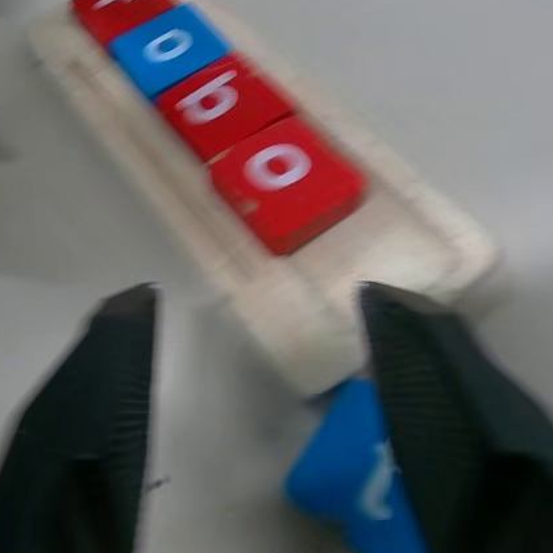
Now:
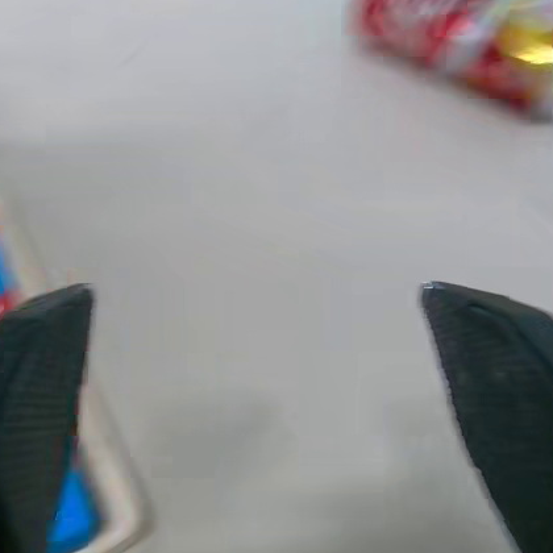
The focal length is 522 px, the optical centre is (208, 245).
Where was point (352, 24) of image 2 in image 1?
out of view
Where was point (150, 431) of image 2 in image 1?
[447, 172]
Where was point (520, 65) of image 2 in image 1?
out of view
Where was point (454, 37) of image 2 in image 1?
out of view
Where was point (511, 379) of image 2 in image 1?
on the gripper
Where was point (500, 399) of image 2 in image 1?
on the gripper
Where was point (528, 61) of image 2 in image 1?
out of view
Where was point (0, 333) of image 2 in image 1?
on the gripper
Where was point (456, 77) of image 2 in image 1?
out of view
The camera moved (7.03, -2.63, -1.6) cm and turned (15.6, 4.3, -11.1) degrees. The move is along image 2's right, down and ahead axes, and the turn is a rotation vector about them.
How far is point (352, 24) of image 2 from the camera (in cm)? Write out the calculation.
In image 1: out of view, so can't triangulate
Depth by eye ≈ 36.4 cm
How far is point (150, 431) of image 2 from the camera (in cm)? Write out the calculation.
In image 1: (447, 172)
Lens distortion: small
With the camera's turn undone = (447, 172) rotated by (-15.6, -4.3, 11.1) degrees = (399, 357)
Shift in x = 399 − 150 = 249 px
Pixels from centre = 399 − 208 = 191 px
Depth = (focal length × move right − pixels from centre × move ahead) ÷ shift = (522 × 7.03 − 191 × (-1.6)) ÷ 249 = (3669.66 − (-305.6)) ÷ 249 = 3975.26 ÷ 249 = 16.0 cm
